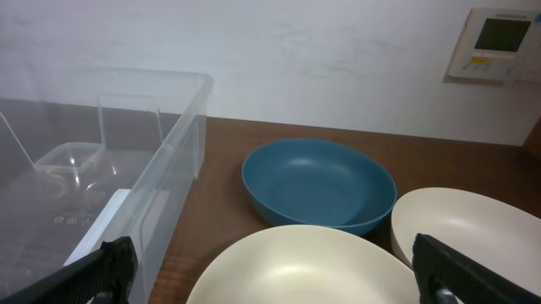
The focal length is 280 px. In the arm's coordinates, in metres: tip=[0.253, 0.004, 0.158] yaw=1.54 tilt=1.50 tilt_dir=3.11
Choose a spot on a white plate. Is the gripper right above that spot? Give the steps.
White plate: pixel (299, 264)
Spot straight below the gripper: below the image
Error right in the image ≈ 0.043 m
Error up in the image ≈ 0.124 m
Image right, in the arm's axes = (cos(yaw), sin(yaw)) = (cos(1.54), sin(1.54)) = (0.031, 1.000)
Image up, in the arm's axes = (-sin(yaw), cos(yaw)) = (-1.000, 0.031)
Move = error right × image right + error up × image up = 0.043 × (0.031, 1.000) + 0.124 × (-1.000, 0.031) = (-0.123, 0.047) m
New position = tip + move = (0.253, 0.004) + (-0.123, 0.047) = (0.130, 0.051) m
Distance to move = √((-0.123)² + 0.047²) = 0.132 m
Lined up (within 0.02 m)? 0.132 ≥ 0.02, so no
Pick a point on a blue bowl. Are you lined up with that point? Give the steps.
Blue bowl: pixel (316, 184)
Spot straight below the gripper: below the image
Error right in the image ≈ 0.084 m
Error up in the image ≈ 0.279 m
Image right, in the arm's axes = (cos(yaw), sin(yaw)) = (cos(1.54), sin(1.54)) = (0.031, 1.000)
Image up, in the arm's axes = (-sin(yaw), cos(yaw)) = (-1.000, 0.031)
Move = error right × image right + error up × image up = 0.084 × (0.031, 1.000) + 0.279 × (-1.000, 0.031) = (-0.276, 0.093) m
New position = tip + move = (0.253, 0.004) + (-0.276, 0.093) = (-0.023, 0.097) m
Distance to move = √((-0.276)² + 0.093²) = 0.291 m
Lined up (within 0.02 m)? 0.291 ≥ 0.02, so no
